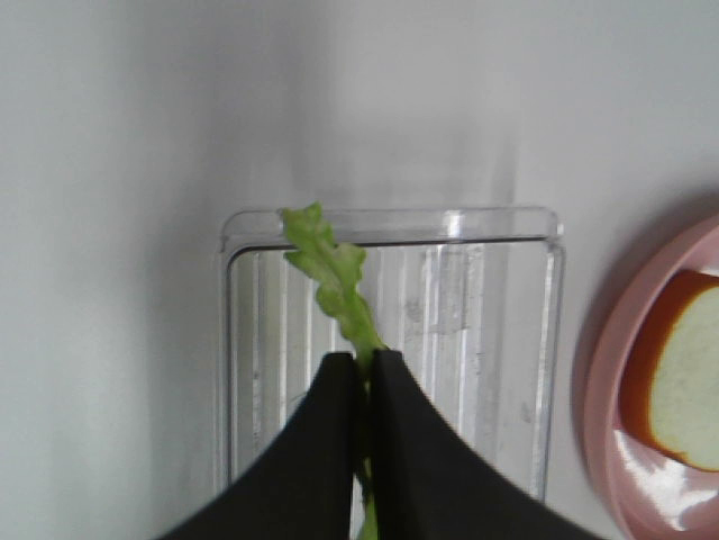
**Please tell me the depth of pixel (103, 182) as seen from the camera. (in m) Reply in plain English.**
I'd say 0.213 metres.

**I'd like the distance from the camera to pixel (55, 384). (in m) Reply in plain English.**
It's roughly 0.219 metres from the lens.

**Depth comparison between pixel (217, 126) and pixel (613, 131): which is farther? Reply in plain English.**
pixel (613, 131)

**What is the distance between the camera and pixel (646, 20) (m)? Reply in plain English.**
Looks like 0.274 metres.

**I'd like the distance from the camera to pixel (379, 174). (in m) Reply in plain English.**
Looks like 0.246 metres.

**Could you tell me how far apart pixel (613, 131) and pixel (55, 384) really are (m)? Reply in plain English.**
The distance is about 0.277 metres.

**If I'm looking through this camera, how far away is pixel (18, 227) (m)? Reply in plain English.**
Maybe 0.207 metres.

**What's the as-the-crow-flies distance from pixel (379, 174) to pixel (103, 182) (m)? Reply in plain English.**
roughly 0.112 metres

